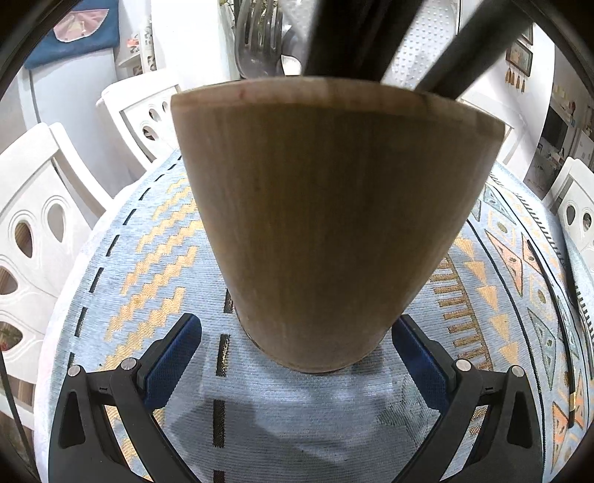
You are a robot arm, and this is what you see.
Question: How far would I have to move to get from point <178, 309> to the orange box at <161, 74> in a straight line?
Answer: This image doesn't seem to have an orange box in it.

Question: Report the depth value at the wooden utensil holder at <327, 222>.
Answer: About 45 mm

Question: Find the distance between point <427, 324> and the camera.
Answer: About 129 mm

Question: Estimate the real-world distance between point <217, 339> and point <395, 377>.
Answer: About 108 mm

